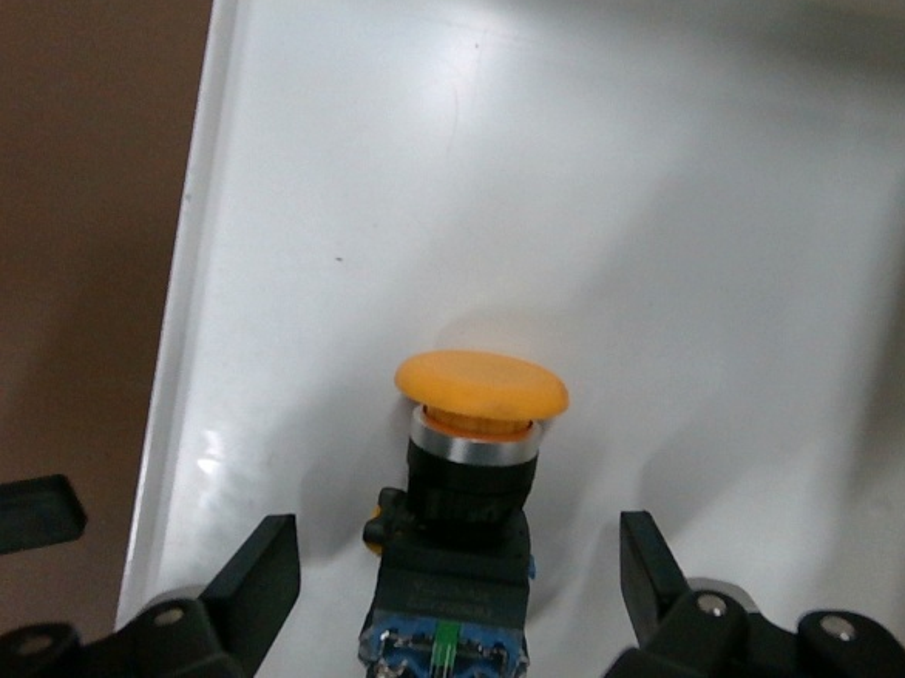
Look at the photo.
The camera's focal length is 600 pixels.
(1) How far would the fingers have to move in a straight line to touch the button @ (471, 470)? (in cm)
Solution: 1.9 cm
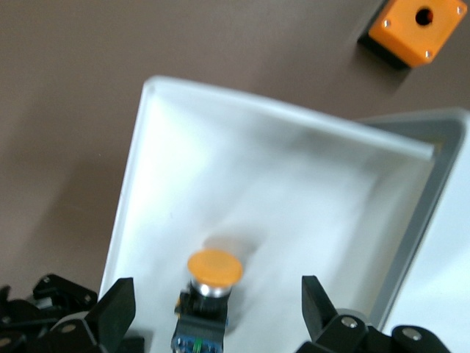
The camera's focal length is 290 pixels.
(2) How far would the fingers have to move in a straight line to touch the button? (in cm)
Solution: 4.4 cm
